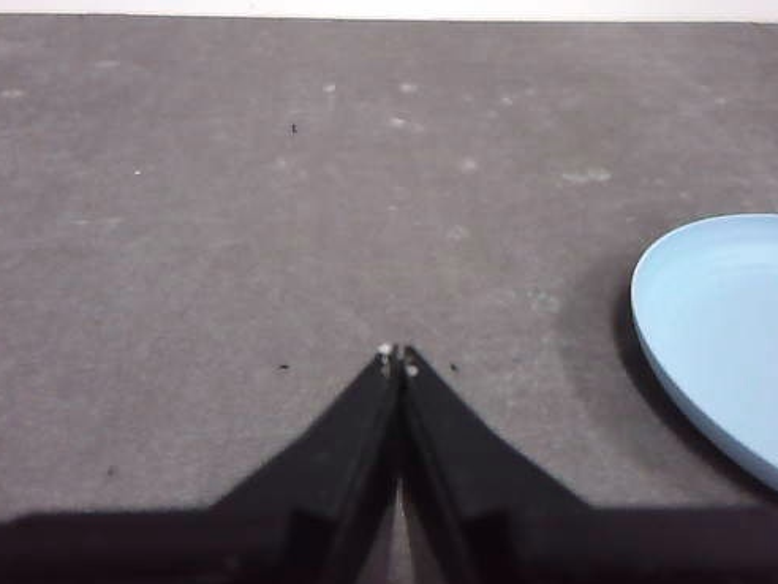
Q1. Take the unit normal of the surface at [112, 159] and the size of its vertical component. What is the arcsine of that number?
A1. 90 degrees

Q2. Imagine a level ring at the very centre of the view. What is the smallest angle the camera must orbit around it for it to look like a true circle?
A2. 53 degrees

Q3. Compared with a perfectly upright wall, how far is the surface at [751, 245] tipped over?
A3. 51 degrees

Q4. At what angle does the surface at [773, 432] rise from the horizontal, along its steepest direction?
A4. 1 degree

